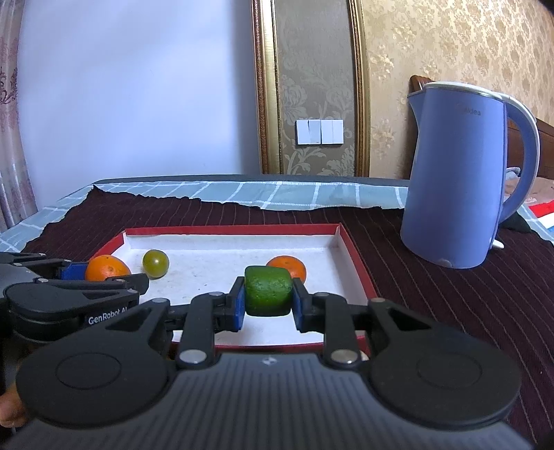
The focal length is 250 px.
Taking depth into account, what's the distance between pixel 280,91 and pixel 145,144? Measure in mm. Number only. 573
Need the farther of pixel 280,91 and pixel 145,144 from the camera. pixel 145,144
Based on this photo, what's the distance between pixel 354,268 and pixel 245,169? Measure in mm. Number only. 799
